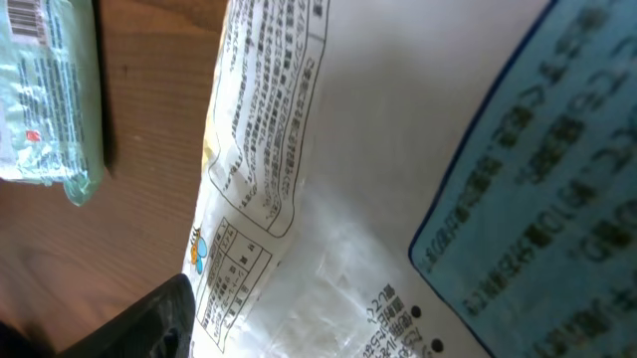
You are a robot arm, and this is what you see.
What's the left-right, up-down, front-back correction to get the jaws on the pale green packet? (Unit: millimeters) 124 to the left / 55 up / 84 forward
